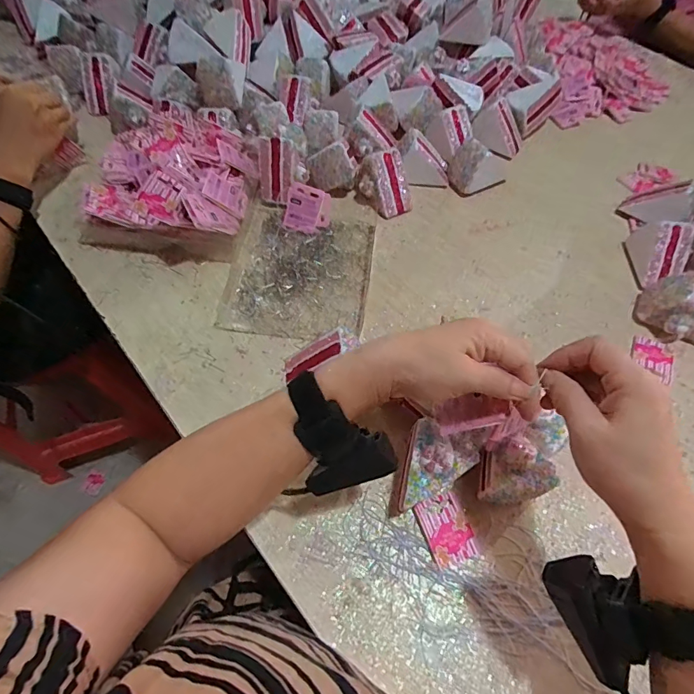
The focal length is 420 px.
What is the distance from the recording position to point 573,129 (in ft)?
2.41

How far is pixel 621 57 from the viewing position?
0.80 m

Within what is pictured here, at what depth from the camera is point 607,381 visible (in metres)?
0.27

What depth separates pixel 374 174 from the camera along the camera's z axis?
588 millimetres

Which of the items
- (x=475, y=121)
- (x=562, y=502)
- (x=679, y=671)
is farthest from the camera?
(x=475, y=121)

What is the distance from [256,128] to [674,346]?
0.64 metres

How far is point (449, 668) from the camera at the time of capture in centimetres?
35.6

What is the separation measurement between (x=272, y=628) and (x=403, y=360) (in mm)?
213

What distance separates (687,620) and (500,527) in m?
0.19

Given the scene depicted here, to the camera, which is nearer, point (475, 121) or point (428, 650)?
point (428, 650)

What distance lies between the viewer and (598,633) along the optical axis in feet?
0.84

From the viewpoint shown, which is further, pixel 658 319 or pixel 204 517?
pixel 658 319

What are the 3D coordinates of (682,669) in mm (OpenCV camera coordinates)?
(183, 176, 229)

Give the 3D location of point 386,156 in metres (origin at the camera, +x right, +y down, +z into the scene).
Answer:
(0.055, -0.266, 0.585)

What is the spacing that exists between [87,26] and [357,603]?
38.60 inches

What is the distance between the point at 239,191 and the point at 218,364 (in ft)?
0.78

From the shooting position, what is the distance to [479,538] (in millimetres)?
401

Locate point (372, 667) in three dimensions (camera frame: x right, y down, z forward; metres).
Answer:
(0.022, 0.269, 0.352)

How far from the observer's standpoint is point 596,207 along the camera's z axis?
638mm

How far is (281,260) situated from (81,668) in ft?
1.47

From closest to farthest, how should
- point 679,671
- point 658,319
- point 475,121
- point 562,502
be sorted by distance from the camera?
point 679,671, point 562,502, point 658,319, point 475,121

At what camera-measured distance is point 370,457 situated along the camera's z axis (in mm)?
329

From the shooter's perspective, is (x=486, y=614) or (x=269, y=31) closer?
(x=486, y=614)
